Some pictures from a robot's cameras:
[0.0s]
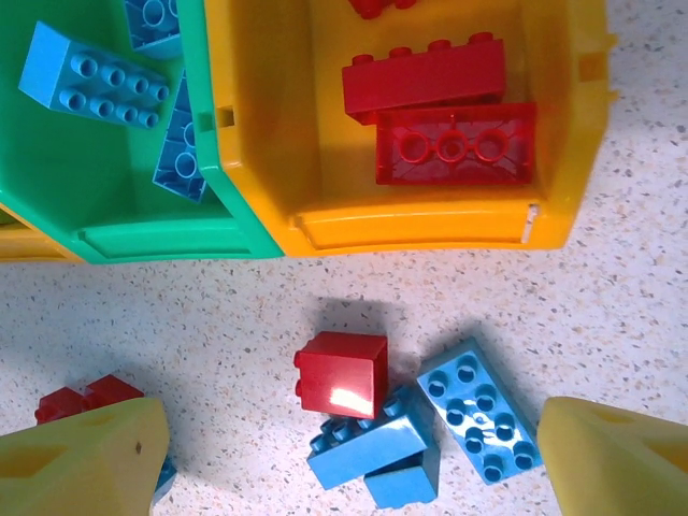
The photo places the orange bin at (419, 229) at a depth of 17cm.
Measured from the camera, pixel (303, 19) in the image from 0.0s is 20cm away.
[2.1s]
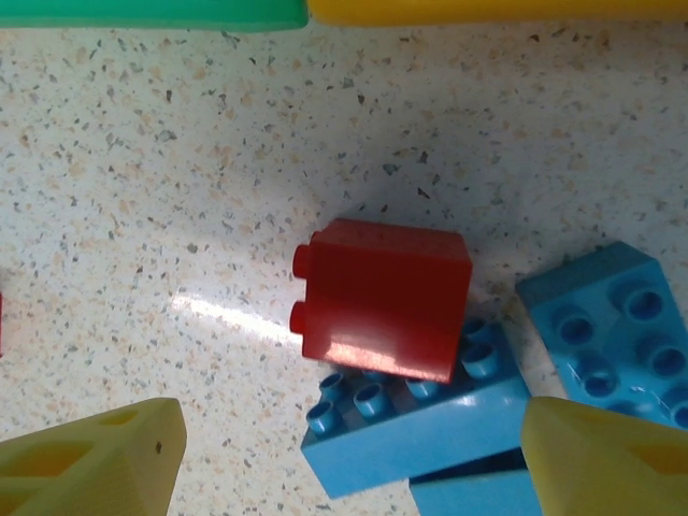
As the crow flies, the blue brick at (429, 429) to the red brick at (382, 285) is 4cm.
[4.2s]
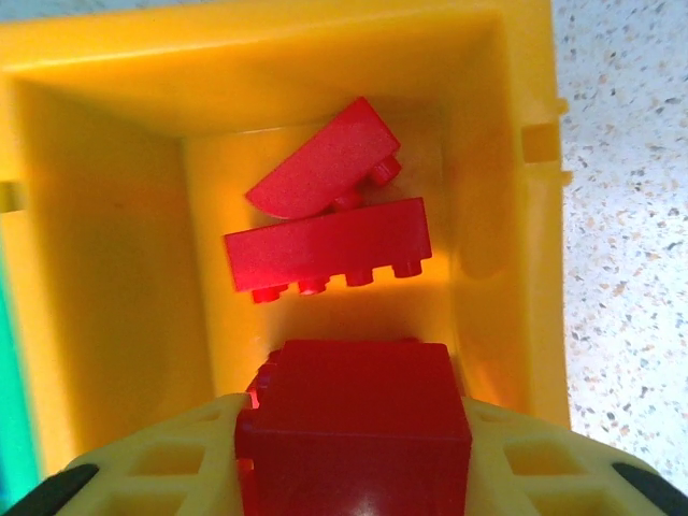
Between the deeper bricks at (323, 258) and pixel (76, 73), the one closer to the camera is pixel (76, 73).
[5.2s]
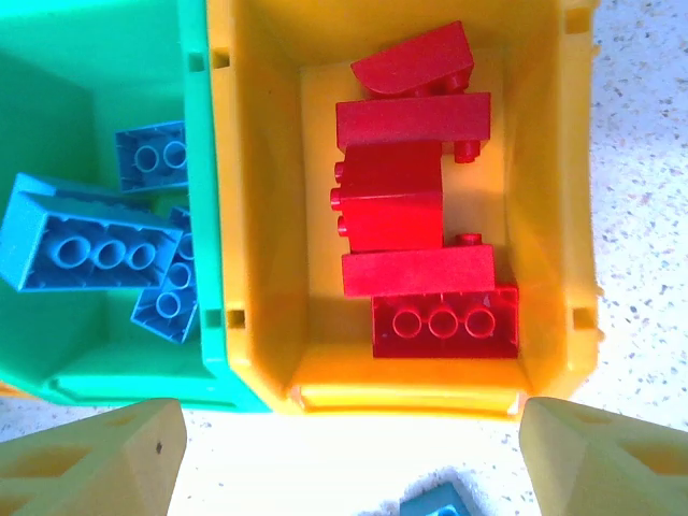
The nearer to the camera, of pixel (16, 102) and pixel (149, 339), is pixel (16, 102).
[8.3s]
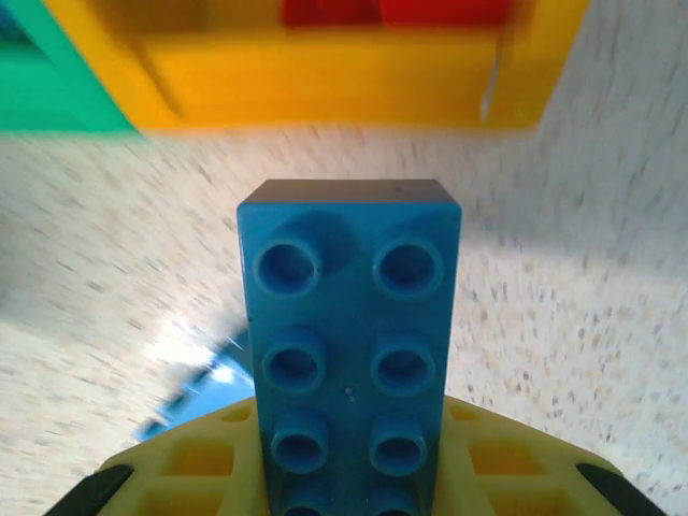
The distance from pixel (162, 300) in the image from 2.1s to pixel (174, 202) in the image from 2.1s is 4cm.
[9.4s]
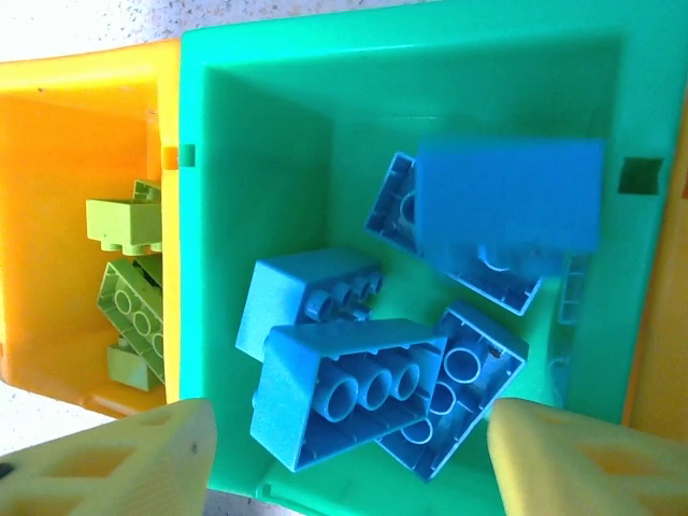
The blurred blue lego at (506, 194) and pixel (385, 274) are 10cm apart.
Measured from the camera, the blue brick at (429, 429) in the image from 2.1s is 11cm away.
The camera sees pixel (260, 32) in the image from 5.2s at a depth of 16cm.
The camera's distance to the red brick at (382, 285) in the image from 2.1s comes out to 10cm.
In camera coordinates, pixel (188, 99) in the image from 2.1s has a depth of 13cm.
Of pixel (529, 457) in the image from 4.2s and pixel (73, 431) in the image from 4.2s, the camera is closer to pixel (529, 457) in the image from 4.2s.
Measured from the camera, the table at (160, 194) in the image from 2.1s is 14cm away.
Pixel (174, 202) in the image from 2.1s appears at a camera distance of 14cm.
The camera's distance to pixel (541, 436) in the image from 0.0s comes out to 9cm.
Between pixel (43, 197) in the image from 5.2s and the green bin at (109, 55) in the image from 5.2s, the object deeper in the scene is the green bin at (109, 55) in the image from 5.2s.
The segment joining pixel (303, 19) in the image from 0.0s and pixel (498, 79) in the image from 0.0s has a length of 10cm.
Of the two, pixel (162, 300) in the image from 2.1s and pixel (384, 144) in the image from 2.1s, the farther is pixel (162, 300) in the image from 2.1s.
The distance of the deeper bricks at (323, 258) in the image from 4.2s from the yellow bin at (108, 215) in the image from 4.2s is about 6cm.
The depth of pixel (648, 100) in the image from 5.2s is 19cm.
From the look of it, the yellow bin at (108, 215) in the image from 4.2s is 11cm from the camera.
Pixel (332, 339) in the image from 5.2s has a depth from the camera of 22cm.
